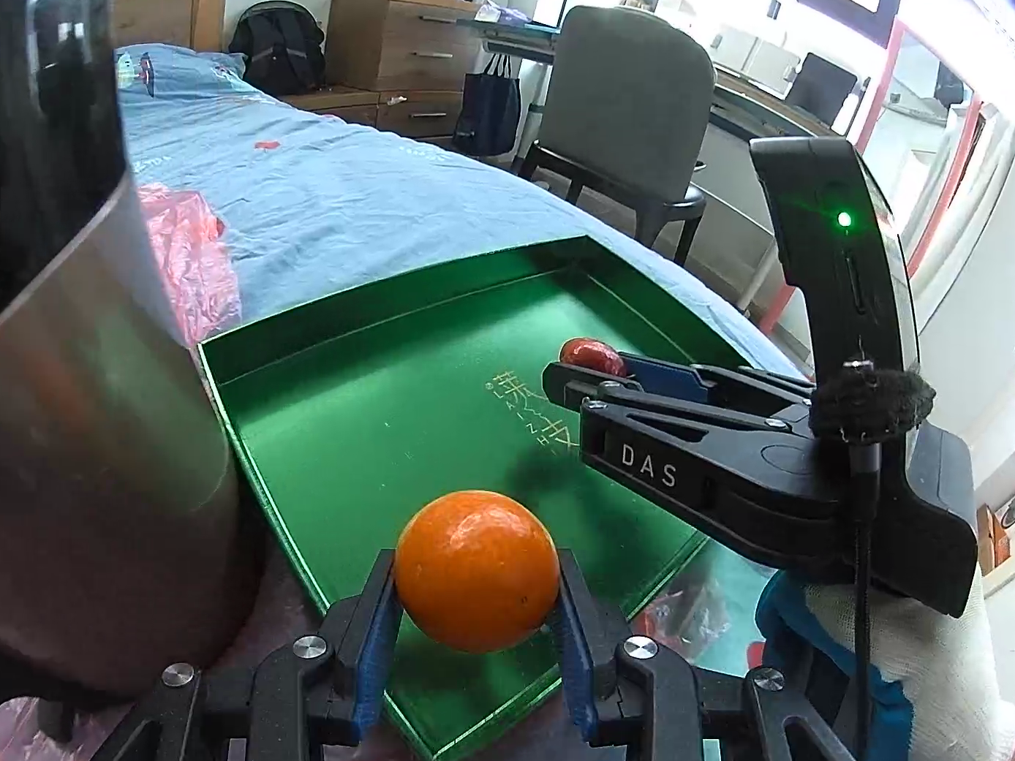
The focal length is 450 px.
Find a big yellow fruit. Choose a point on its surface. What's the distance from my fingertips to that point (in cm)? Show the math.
Where the fingertips would meet: pixel (470, 563), depth ≈ 13.1 cm
Big yellow fruit: pixel (474, 558), depth ≈ 8.9 cm
Forward = object depth − fingertip depth = 8.9 − 13.1 = -4.2 cm
Right of the fingertips ≈ 0.1 cm
Down from the fingertips ≈ -1.2 cm
Straight-line distance = √(forward² + right² + down²) = √((-4.2)² + 0.1² + (-1.2)²) = 4.4 cm
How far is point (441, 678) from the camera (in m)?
0.16
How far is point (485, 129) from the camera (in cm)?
131.9
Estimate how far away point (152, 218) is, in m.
0.31
